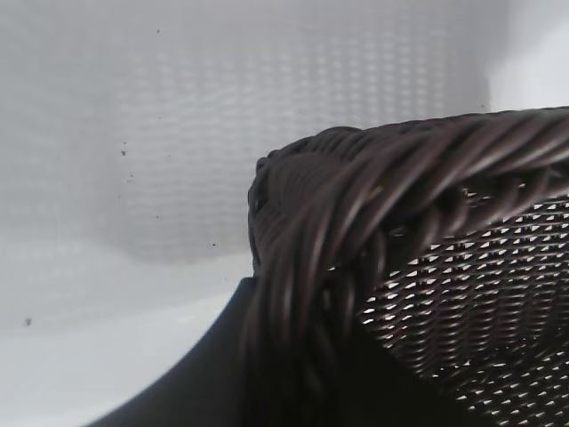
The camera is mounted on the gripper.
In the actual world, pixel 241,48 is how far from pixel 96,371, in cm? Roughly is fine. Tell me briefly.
It's about 18 centimeters.
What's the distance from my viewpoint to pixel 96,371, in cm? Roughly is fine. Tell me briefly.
24 centimeters, roughly.
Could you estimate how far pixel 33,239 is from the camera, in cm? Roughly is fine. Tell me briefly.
21 centimeters, roughly.
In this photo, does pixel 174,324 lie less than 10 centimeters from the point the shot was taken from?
nope
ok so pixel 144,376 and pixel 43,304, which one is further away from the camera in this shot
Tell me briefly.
Pixel 144,376 sits farther back.
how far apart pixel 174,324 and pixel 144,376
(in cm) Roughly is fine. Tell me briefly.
~3 centimeters
